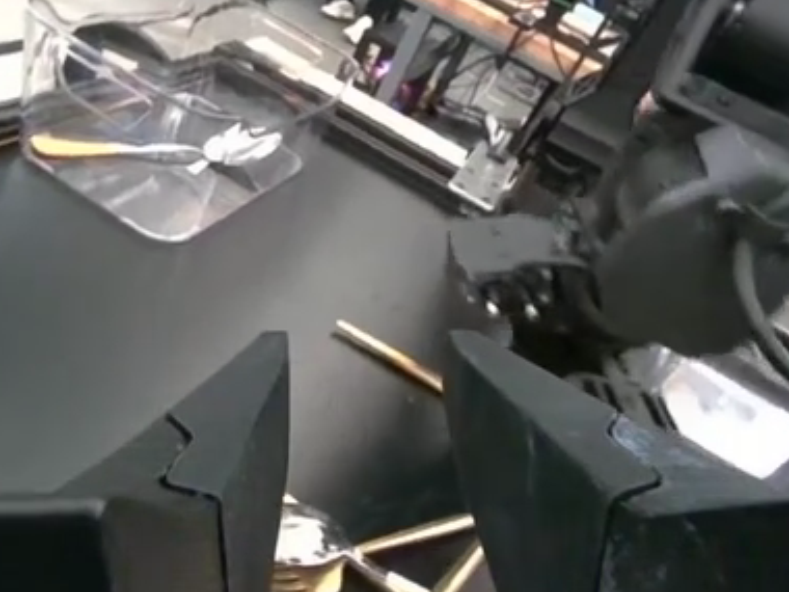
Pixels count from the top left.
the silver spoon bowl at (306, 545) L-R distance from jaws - Left: 1 centimetre.
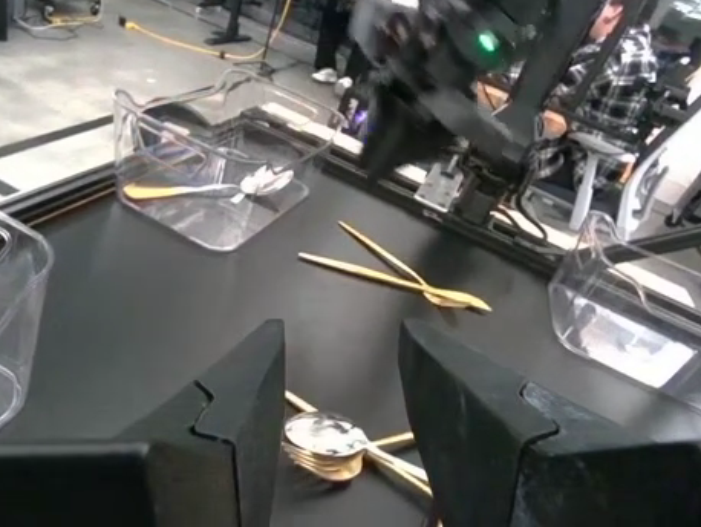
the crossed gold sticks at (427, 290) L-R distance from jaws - Right: 13 centimetres.
